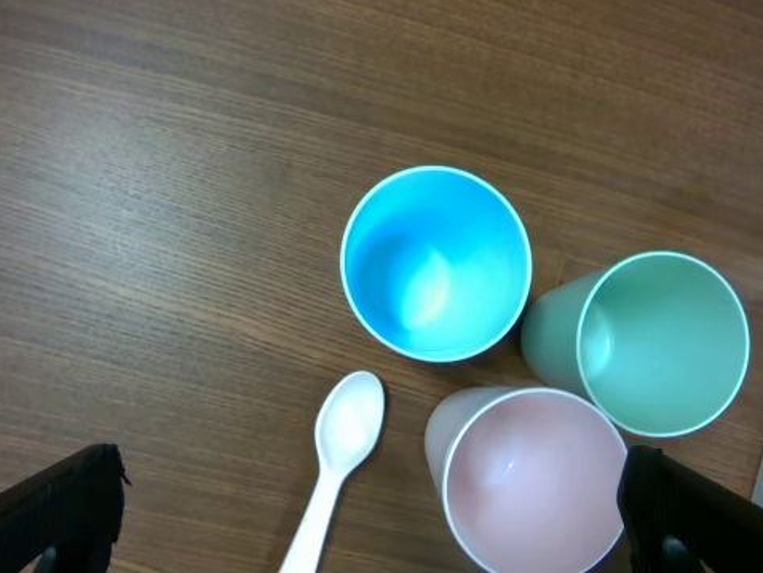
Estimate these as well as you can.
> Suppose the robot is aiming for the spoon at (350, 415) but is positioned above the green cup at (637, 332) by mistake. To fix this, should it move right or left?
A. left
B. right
A.
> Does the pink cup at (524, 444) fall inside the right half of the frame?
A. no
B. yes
B.
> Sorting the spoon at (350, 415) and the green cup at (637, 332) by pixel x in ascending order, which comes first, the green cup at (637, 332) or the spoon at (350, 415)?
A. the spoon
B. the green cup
A.
